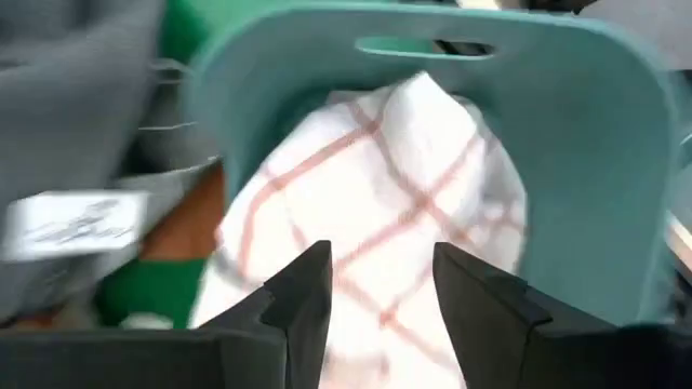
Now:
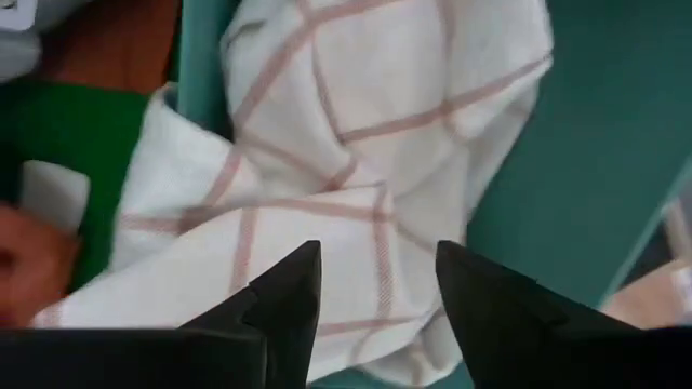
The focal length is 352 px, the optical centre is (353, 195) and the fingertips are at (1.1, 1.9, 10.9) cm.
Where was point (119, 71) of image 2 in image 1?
[188, 245]
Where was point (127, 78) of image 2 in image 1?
[193, 249]
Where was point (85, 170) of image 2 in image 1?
[168, 312]
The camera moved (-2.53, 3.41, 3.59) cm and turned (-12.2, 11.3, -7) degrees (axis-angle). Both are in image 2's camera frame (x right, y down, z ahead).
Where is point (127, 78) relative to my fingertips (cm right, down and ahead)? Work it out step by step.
Match in image 1: (193, 249)
Lens distortion: small
Without the rotation = (193, 249) rotated by (12.2, -11.3, 7) degrees = (99, 149)
Parallax in y = 149 - 78 = 71 px
Pixels from centre = 149 - 195 = -46 px
Depth = (focal length * move down - pixels from centre * move ahead) / parallax = (352 * 3.41 - (-46) * 3.59) / 71 = (1200.32 - (-165.14)) / 71 = 1365.46 / 71 = 19.2 cm
Right of the camera: about -12.5 cm
Down from the camera: about -6.5 cm
From the fingertips = (right, down, depth) - fingertips = (-12.5, -6.5, 19.2) - (1.1, 1.9, 10.9) = (-13.6, -8.4, 8.3) cm
If I closed now, would that point be between the fingertips? no
